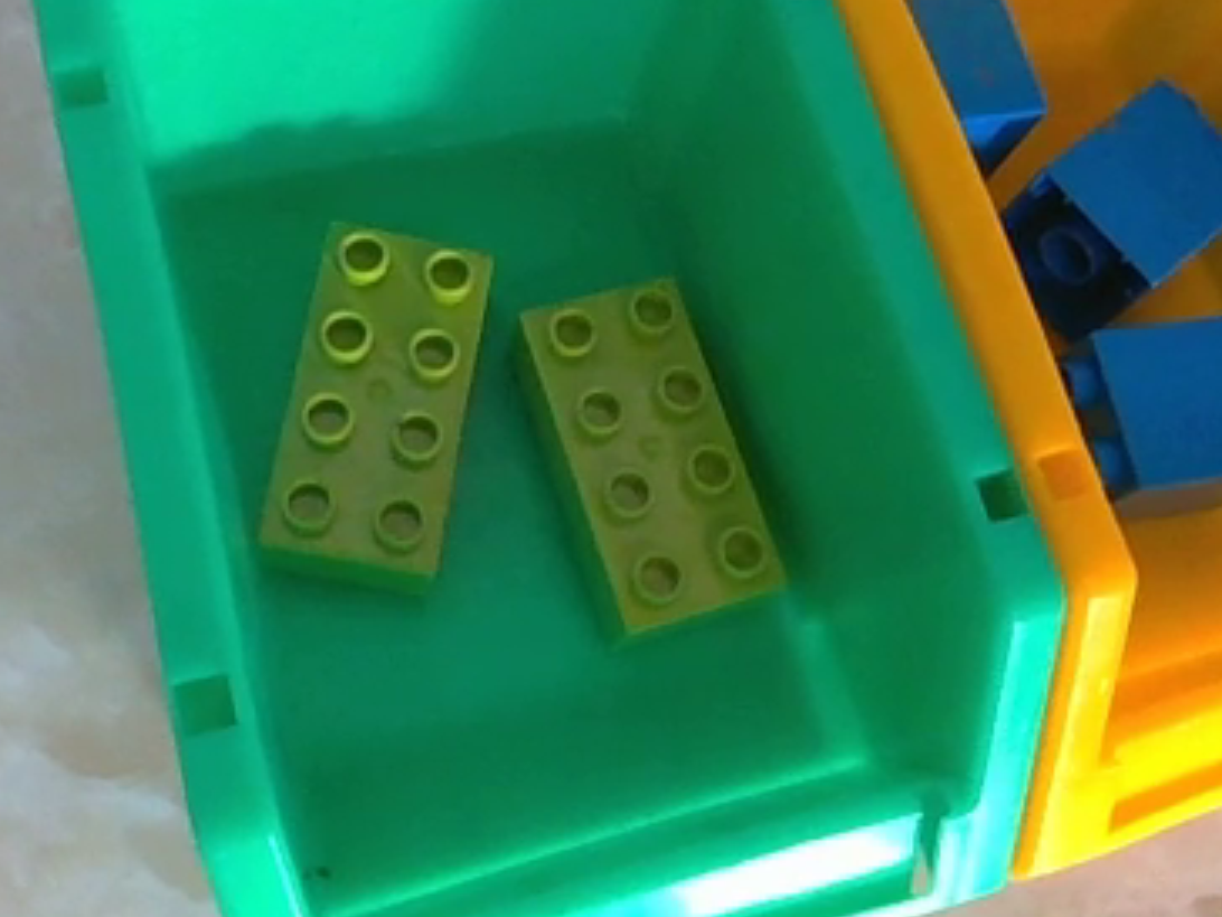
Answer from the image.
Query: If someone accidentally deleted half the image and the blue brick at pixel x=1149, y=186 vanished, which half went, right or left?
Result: right
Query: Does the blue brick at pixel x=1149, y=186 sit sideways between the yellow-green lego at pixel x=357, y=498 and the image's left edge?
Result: no
